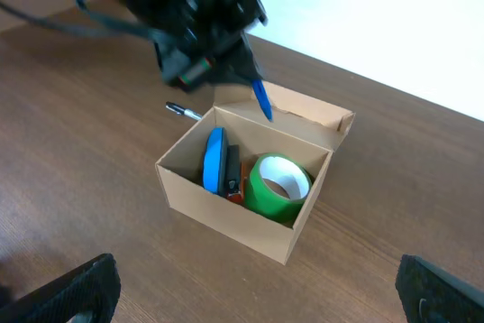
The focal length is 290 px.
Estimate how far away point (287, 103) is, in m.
0.538
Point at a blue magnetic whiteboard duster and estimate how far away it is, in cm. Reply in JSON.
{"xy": [215, 152], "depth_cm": 41.3}
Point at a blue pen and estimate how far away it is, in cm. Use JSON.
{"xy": [258, 84], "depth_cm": 32.1}
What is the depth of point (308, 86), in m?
0.667
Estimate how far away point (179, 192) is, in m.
0.391
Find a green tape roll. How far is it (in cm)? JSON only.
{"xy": [276, 168], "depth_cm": 43.9}
